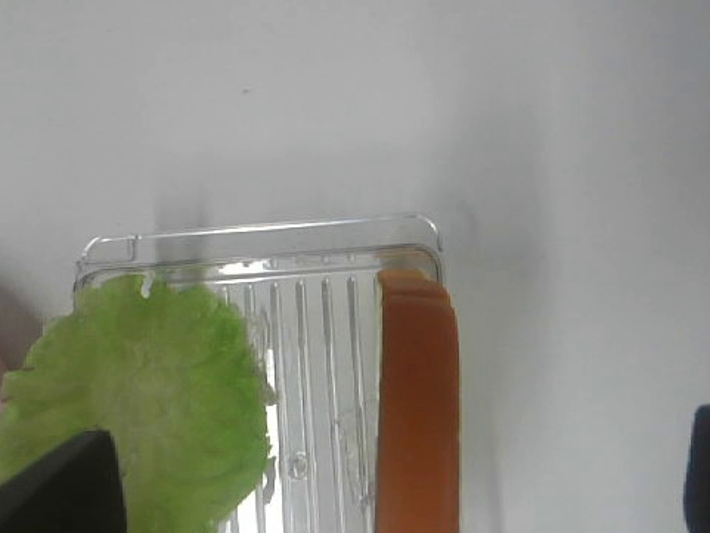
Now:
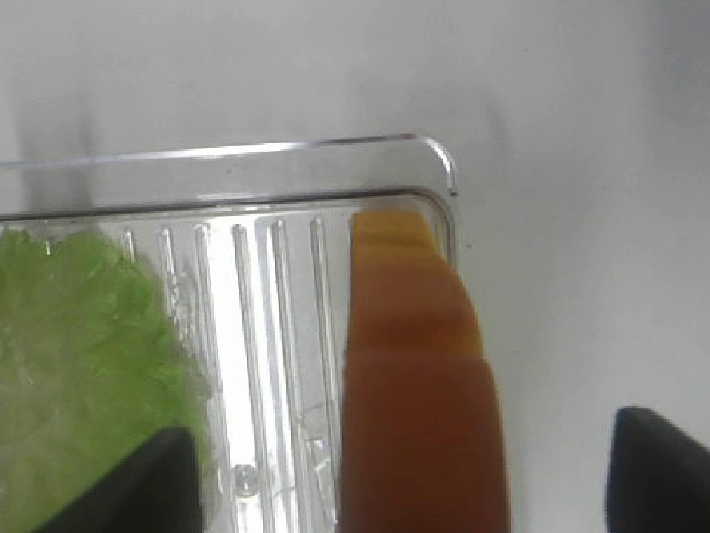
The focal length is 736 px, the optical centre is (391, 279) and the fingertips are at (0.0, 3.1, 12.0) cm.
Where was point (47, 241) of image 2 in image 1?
[174, 290]
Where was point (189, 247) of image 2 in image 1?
[265, 296]
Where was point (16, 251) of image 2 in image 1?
[159, 293]
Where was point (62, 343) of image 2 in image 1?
[179, 359]
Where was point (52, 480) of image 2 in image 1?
[164, 457]
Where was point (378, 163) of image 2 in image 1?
[393, 234]
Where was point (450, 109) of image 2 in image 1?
[441, 208]
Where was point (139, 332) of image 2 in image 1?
[228, 356]
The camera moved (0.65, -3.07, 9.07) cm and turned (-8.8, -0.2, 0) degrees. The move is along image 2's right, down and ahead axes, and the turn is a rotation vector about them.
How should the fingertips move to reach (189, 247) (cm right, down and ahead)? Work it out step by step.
Same point in image 1: (265, 296)
Lens distortion: small
Corrected for the turn = (265, 296) rotated by (8.8, 0.2, 0) degrees = (267, 182)
Parallax in x = 267 − 189 = 78 px
Pixels from centre = 267 − 391 = -124 px
Depth = (focal length × move right − pixels from centre × move ahead) ÷ parallax = (736 × 0.65 − (-124) × 9.07) ÷ 78 = (478.4 − (-1124.68)) ÷ 78 = 1603.08 ÷ 78 = 20.6 cm
Right of the camera = (x − centre x) × depth ÷ focal length = (189 − 391) × 20.6 ÷ 736 = -5.7 cm
Down from the camera = (y − centre y) × depth ÷ focal length = (247 − 279) × 20.6 ÷ 736 = -0.9 cm
Offset = (right, down, depth) − fingertips = (-5.7, -0.9, 20.6) − (0.0, 3.1, 12.0) = (-5.7, -4.0, 8.6) cm
Would closing now pinch that exact spot? no
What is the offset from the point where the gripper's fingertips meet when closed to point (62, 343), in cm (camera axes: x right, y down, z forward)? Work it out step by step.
Same point in image 1: (179, 359)
Lens distortion: small
Corrected for the turn = (179, 359) rotated by (8.8, 0.2, 0) degrees = (183, 246)
Parallax in x = 183 − 62 = 121 px
Pixels from centre = 183 − 391 = -208 px
Depth = (focal length × move right − pixels from centre × move ahead) ÷ parallax = (736 × 0.65 − (-208) × 9.07) ÷ 121 = (478.4 − (-1886.56)) ÷ 121 = 2364.96 ÷ 121 = 19.5 cm
Right of the camera = (x − centre x) × depth ÷ focal length = (62 − 391) × 19.5 ÷ 736 = -8.7 cm
Down from the camera = (y − centre y) × depth ÷ focal length = (343 − 279) × 19.5 ÷ 736 = 1.7 cm
Offset = (right, down, depth) − fingertips = (-8.7, 1.7, 19.5) − (0.0, 3.1, 12.0) = (-8.7, -1.4, 7.5) cm
Would closing now pinch that exact spot? no
